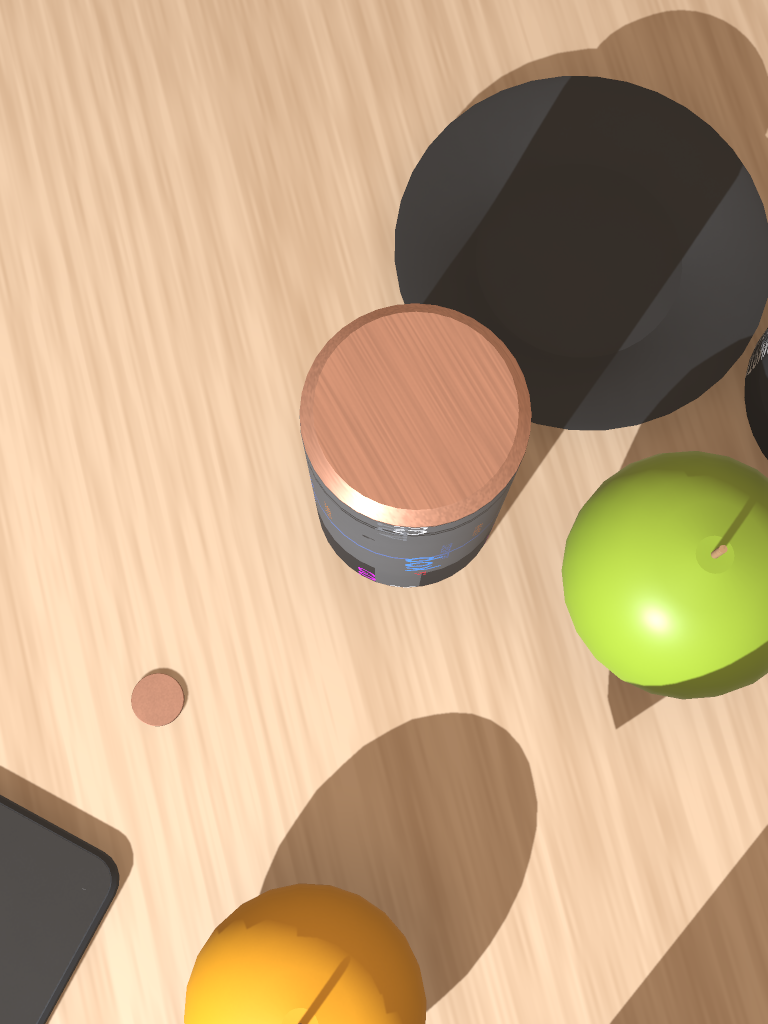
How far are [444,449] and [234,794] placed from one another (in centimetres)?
16.9

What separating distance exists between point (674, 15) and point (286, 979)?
0.394 meters

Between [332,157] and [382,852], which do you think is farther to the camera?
[332,157]

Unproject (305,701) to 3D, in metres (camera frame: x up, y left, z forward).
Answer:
(-0.068, 0.028, 0.482)

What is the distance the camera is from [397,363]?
0.380 m

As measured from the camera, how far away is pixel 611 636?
1.412 feet

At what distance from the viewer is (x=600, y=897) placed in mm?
468

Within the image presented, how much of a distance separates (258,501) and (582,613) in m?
0.131

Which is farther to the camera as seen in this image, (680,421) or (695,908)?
(680,421)

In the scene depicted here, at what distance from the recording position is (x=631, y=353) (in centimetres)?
50.3

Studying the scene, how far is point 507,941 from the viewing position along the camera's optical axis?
0.465 m

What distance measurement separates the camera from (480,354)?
38.1 centimetres

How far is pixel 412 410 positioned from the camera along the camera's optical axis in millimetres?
377

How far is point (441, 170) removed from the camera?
0.510 m

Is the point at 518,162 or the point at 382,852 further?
the point at 518,162

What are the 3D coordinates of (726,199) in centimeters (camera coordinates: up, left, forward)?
(11.9, -13.0, 50.9)

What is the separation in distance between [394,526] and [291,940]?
0.431ft

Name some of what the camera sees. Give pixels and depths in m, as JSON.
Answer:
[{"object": "plate", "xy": [590, 245], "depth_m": 0.513}]
